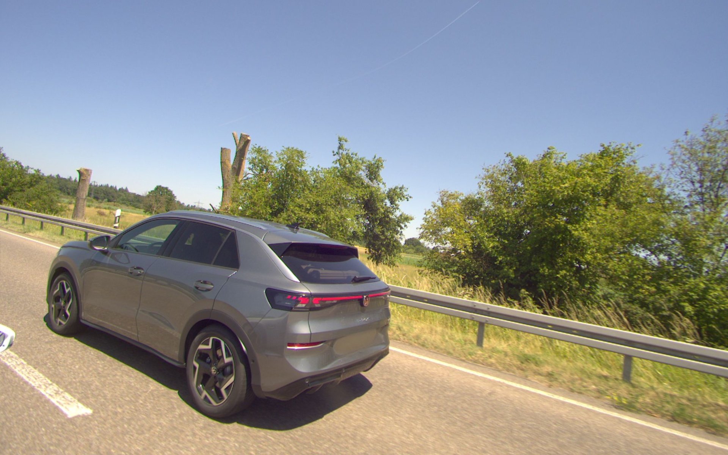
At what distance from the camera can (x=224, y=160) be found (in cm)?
1878

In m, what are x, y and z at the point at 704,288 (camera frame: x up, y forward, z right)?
(-1.00, 7.63, 6.91)

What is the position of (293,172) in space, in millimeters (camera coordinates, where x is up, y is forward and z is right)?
(2949, 17516, -3363)

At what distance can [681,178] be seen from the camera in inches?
337

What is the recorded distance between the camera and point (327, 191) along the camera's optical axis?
1498 cm

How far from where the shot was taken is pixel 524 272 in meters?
13.0

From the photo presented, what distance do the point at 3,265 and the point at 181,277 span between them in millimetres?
7556

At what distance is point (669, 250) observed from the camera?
8.18 meters

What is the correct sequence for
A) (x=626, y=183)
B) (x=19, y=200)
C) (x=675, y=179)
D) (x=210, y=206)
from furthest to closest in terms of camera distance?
(x=19, y=200), (x=210, y=206), (x=626, y=183), (x=675, y=179)

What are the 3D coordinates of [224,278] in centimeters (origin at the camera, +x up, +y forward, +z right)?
(-31, 296, -112)

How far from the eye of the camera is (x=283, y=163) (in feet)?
50.9

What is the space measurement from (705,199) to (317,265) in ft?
33.9

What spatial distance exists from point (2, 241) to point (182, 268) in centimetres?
1260

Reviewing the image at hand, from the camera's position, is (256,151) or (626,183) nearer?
(626,183)

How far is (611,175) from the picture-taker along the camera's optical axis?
13.0m

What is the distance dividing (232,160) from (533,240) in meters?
14.1

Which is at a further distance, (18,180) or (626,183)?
(18,180)

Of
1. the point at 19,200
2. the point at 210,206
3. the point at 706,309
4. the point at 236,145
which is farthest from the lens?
the point at 19,200

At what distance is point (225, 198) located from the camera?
18787 mm

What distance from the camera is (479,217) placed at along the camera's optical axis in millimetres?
16481

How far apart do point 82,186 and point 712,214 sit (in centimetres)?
3489

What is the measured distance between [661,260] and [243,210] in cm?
1436

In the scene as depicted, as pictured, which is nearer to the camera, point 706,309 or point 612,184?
point 706,309
